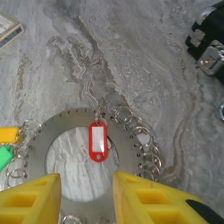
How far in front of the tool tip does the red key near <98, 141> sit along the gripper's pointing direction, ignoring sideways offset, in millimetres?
111 mm

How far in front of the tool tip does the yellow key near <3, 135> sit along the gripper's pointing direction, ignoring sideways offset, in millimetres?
126 mm

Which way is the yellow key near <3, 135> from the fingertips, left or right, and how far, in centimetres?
left: 10.3 cm

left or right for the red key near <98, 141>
right

